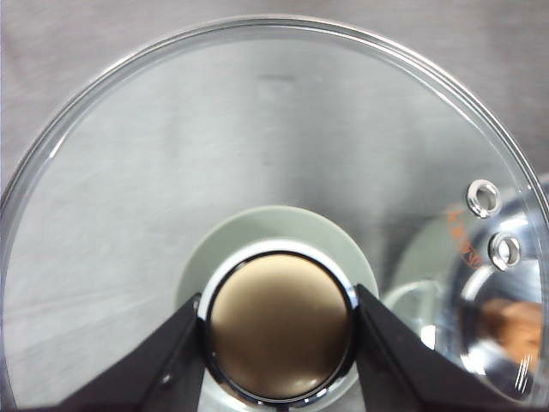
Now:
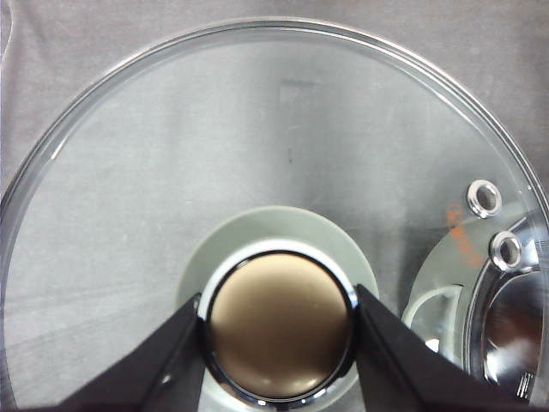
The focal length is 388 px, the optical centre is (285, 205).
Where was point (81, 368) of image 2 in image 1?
[69, 383]
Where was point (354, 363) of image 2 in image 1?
on the gripper
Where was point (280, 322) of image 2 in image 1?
moved
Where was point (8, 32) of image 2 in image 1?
out of view
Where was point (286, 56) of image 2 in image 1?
[258, 59]
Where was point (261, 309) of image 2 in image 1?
moved
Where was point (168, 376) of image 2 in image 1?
on the gripper
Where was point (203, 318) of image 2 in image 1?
on the gripper
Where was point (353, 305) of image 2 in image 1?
on the gripper
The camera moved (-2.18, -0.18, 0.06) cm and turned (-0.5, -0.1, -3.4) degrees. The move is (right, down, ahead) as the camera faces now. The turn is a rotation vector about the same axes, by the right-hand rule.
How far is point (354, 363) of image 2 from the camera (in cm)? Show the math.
Same point in image 1: it moves with the camera, so can't triangulate
Depth ≈ 11.4 cm
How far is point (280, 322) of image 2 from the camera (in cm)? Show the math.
Same point in image 1: it moved, so can't triangulate
Depth ≈ 10.5 cm
